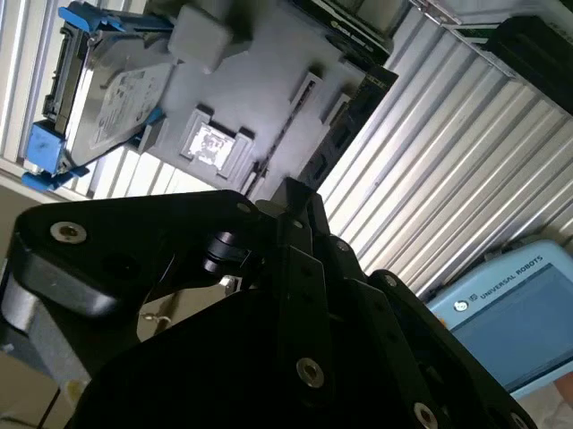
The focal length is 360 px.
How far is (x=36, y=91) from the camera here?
1.170 feet

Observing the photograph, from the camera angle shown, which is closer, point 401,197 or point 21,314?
point 21,314

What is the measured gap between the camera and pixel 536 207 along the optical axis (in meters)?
0.396

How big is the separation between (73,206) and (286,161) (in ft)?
0.992

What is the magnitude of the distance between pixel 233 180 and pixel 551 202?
355mm

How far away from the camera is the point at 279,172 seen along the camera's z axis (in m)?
0.378

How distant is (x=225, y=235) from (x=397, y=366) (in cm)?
5.7

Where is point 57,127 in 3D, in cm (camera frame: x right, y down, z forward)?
(-13.8, -5.3, 21.3)

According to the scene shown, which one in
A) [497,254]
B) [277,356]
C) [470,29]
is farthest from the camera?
[497,254]

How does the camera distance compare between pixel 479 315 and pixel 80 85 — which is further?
pixel 479 315

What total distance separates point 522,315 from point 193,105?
1.488ft

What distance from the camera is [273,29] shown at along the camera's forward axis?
0.314 metres

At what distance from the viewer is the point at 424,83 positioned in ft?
1.109

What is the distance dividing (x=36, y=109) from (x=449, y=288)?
505 mm

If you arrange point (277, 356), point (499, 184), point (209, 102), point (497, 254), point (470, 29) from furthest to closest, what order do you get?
point (497, 254) → point (499, 184) → point (209, 102) → point (470, 29) → point (277, 356)

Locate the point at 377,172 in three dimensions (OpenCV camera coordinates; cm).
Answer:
(9.9, -4.4, 38.3)

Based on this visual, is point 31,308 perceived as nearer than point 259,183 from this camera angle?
Yes

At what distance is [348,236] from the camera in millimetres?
422

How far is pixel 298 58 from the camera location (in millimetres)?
324

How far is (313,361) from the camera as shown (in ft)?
0.214

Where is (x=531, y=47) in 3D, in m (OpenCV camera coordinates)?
(0.133, -0.090, 0.190)

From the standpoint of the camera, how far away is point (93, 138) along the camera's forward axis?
0.811 feet

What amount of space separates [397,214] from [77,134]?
32.2 centimetres
